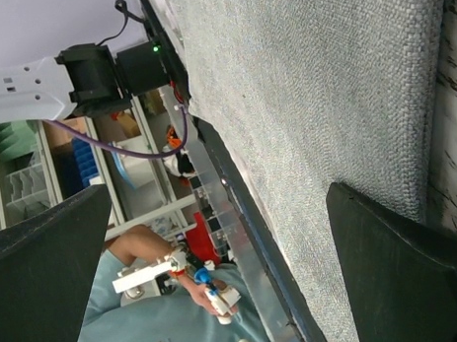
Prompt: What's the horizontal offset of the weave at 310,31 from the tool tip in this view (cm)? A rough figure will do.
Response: 3 centimetres right

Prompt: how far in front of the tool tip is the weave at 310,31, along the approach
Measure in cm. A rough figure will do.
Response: 2 centimetres

